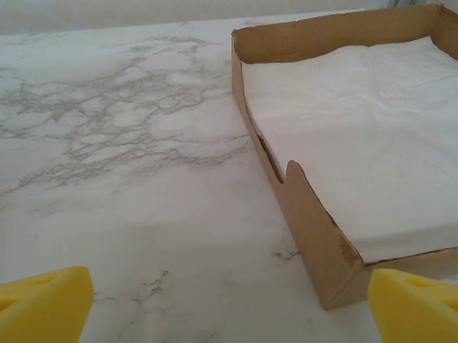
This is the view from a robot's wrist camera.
Say how far the tool tip is from the napkin tray located at (308, 221). Measure in meters.
0.063
